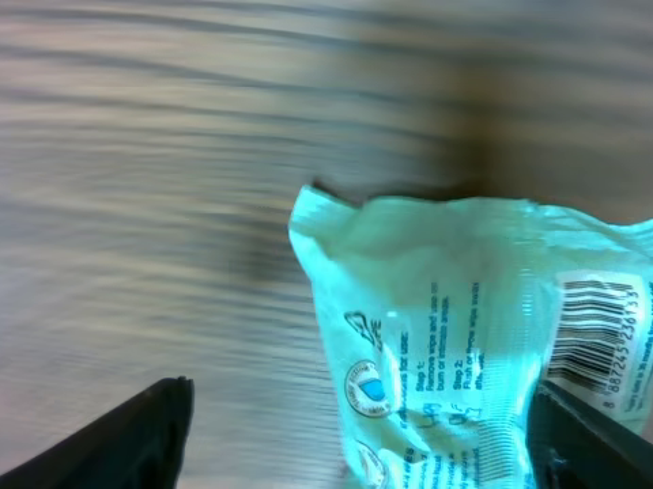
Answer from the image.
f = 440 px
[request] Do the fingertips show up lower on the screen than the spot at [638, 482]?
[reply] No
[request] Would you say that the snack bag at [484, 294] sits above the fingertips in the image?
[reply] Yes
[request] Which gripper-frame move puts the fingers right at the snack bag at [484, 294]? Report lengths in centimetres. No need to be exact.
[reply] Right 3 cm, up 2 cm, forward 1 cm
